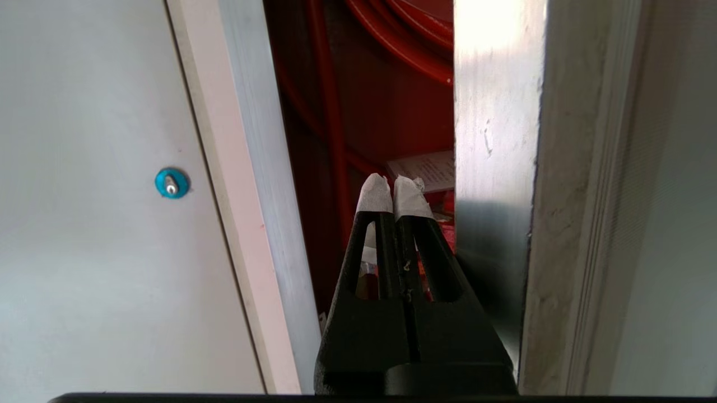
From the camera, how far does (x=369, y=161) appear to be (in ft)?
1.509

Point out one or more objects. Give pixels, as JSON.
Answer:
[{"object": "silver door", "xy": [493, 168]}]

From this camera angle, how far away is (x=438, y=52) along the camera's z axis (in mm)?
387

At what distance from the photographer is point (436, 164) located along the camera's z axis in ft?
1.411
